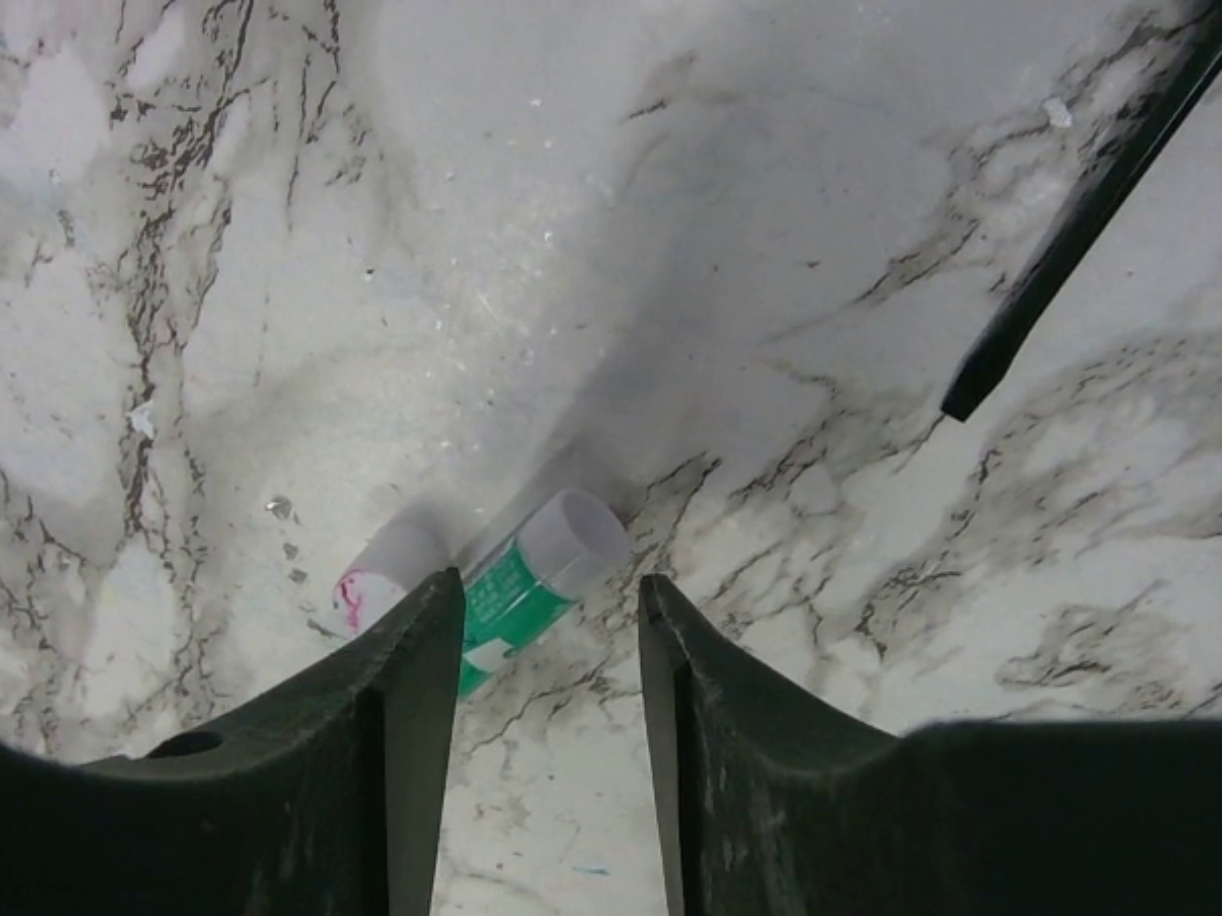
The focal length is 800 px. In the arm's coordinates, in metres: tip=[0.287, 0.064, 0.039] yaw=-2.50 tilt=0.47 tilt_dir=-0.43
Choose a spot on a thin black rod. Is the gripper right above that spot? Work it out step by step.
Thin black rod: at (1060, 246)
Where the gripper would land: (560, 572)
Gap right in the picture ~ 0.081 m
Gap up in the picture ~ 0.062 m
Picture right, in the arm's axes = (cos(yaw), sin(yaw)) = (cos(-2.50), sin(-2.50)) = (-0.801, -0.598)
Picture up, in the arm's axes = (-sin(yaw), cos(yaw)) = (0.598, -0.801)
Move = gap right * picture right + gap up * picture up = 0.081 * (-0.801, -0.598) + 0.062 * (0.598, -0.801) = (-0.028, -0.098) m
Goal = tip + move = (0.287, 0.064) + (-0.028, -0.098) = (0.259, -0.034) m
Distance to move = sqrt((-0.028)**2 + (-0.098)**2) = 0.102 m
Lined up (within 0.02 m)? 0.102 >= 0.02, so no
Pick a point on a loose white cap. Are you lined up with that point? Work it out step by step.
Loose white cap: at (379, 570)
Where the gripper would land: (560, 572)
Gap right in the picture ~ -0.039 m
Gap up in the picture ~ -0.003 m
Picture right, in the arm's axes = (cos(yaw), sin(yaw)) = (cos(-2.50), sin(-2.50)) = (-0.801, -0.598)
Picture up, in the arm's axes = (-sin(yaw), cos(yaw)) = (0.598, -0.801)
Move = gap right * picture right + gap up * picture up = -0.039 * (-0.801, -0.598) + (-0.003) * (0.598, -0.801) = (0.029, 0.026) m
Goal = tip + move = (0.287, 0.064) + (0.029, 0.026) = (0.316, 0.090) m
Distance to move = sqrt(0.029**2 + 0.026**2) = 0.039 m
Lined up (within 0.02 m)? 0.039 >= 0.02, so no
